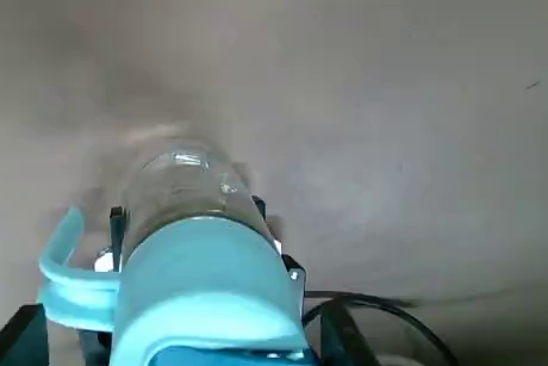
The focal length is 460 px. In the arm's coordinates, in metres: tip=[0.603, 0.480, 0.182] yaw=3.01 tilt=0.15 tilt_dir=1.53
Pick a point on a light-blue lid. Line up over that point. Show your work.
Light-blue lid: pixel (204, 323)
Where the gripper would land: (185, 306)
Gap right in the picture ≈ 0.006 m
Gap up in the picture ≈ 0.010 m, after correcting for the viewing angle (in raw pixels, the point is below the landing spot)
Picture right, in the arm's axes = (cos(yaw), sin(yaw)) = (cos(3.01), sin(3.01)) = (-0.991, 0.131)
Picture up, in the arm's axes = (-sin(yaw), cos(yaw)) = (-0.131, -0.991)
Move = gap right × picture right + gap up × picture up = 0.006 × (-0.991, 0.131) + 0.010 × (-0.131, -0.991) = (-0.007, -0.009) m
New position = tip + move = (0.603, 0.480) + (-0.007, -0.009) = (0.596, 0.471) m
Length of the move = √((-0.007)² + (-0.009)²) = 0.011 m
Lined up already (within 0.02 m)? 0.011 < 0.02, so yes
